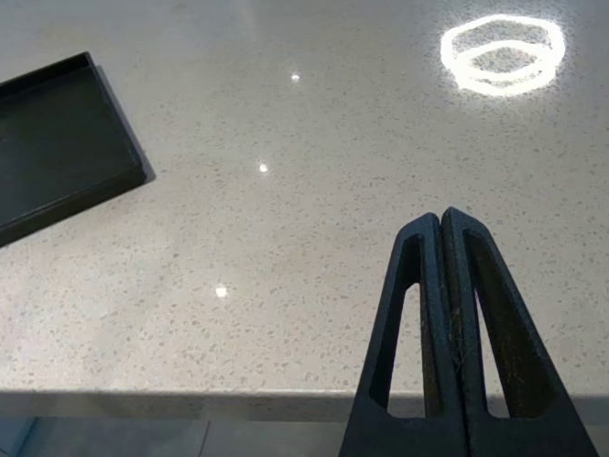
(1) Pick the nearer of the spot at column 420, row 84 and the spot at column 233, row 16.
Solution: the spot at column 420, row 84
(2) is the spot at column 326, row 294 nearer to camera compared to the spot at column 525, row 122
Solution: yep
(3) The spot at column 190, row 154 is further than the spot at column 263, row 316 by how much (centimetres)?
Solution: around 14.5cm
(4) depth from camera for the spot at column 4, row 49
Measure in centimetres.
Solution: around 75.3cm
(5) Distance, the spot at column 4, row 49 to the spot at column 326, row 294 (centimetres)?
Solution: around 57.5cm
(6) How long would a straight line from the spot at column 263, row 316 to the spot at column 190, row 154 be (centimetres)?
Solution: around 19.8cm
